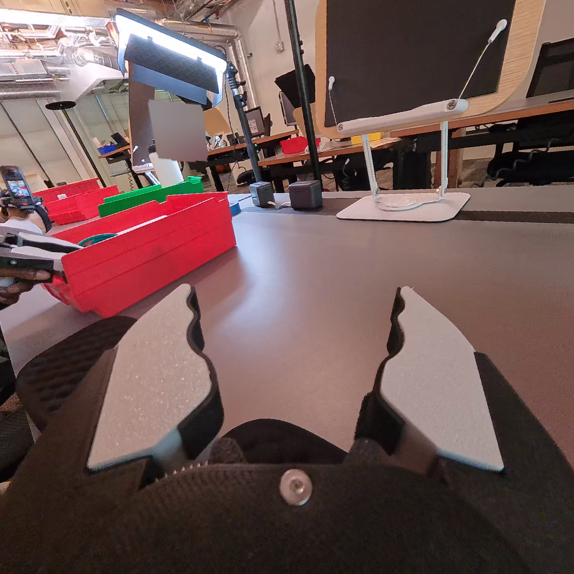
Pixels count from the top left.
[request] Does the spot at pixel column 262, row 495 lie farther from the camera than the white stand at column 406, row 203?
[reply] no
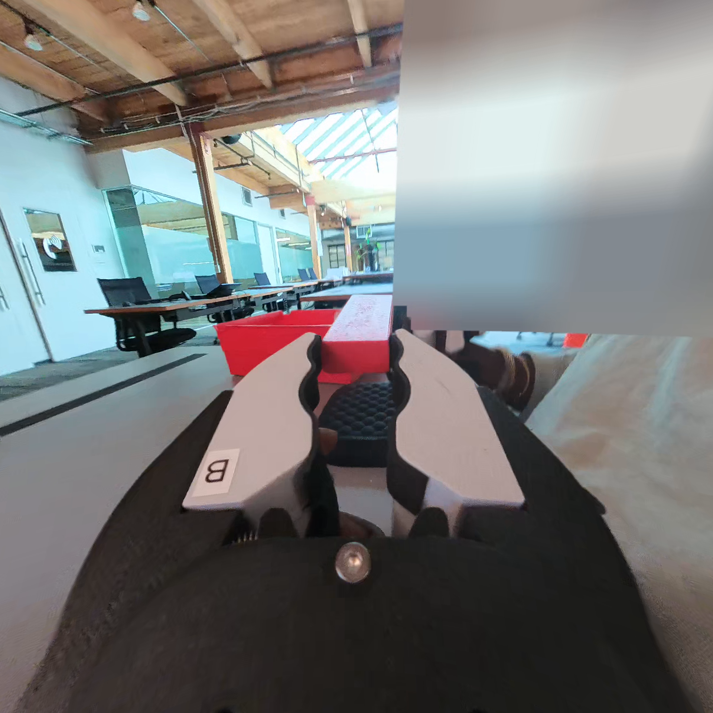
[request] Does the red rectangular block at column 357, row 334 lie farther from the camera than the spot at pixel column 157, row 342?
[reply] no
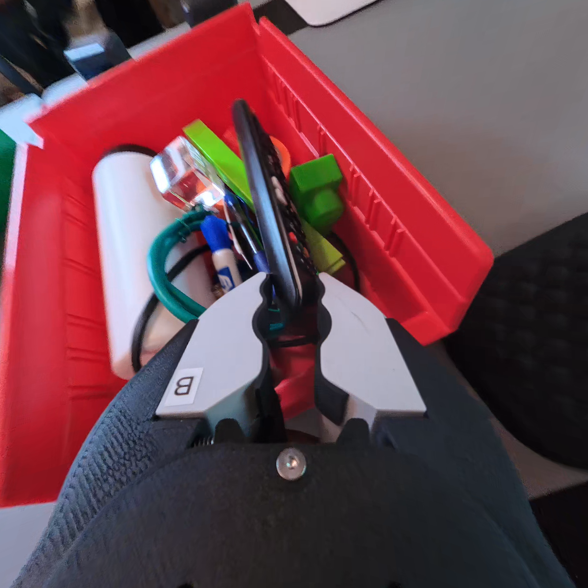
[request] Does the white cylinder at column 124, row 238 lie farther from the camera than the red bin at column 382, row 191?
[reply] yes
